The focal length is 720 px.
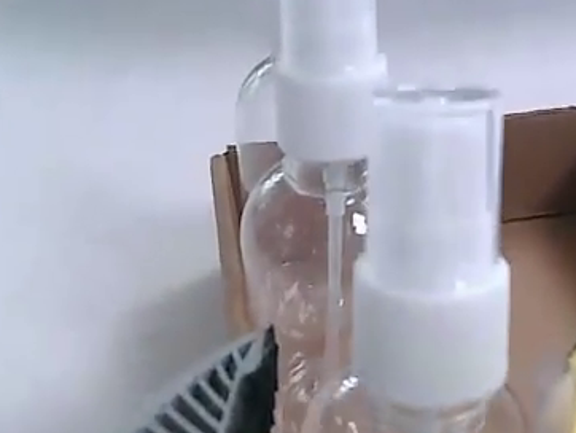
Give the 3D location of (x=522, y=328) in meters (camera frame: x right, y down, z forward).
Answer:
(0.084, 0.040, 0.255)

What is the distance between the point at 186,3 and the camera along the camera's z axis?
1.395ft

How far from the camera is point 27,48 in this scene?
15.80 inches

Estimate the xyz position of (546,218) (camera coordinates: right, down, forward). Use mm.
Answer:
(107, 1, 292)

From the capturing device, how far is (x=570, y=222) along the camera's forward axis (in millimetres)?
290

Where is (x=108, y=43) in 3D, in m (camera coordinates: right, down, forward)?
(-0.098, -0.095, 0.399)

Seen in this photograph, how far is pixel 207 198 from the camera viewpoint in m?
0.30

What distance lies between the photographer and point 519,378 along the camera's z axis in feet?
0.79

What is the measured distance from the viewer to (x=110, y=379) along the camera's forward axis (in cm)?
23.4

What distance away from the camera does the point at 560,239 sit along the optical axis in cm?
28.4

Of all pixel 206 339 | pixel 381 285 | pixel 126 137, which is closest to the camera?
pixel 381 285

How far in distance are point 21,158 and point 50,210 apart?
4.1cm

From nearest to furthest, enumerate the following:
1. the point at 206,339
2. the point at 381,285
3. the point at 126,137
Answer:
the point at 381,285, the point at 206,339, the point at 126,137

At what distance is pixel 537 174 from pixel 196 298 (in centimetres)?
14.0

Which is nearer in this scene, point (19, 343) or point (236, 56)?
point (19, 343)

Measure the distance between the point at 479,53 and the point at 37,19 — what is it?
0.25 meters

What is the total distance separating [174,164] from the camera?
1.023 ft

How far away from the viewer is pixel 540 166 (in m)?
0.28

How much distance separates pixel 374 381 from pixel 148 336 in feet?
0.52

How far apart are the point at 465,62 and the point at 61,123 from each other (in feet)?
0.67

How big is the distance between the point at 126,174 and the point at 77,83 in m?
0.09

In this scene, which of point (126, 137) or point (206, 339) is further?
point (126, 137)
